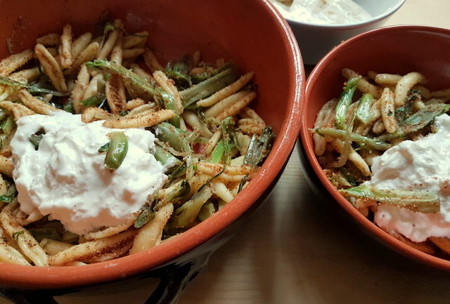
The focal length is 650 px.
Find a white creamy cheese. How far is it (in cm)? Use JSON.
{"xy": [82, 173], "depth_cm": 36.0}
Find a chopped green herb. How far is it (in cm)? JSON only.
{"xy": [116, 150], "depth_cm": 35.9}
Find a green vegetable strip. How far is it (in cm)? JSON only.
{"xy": [397, 198], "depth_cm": 37.0}
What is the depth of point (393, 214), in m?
0.375
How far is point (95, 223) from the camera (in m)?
0.359
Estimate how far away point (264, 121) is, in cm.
41.8
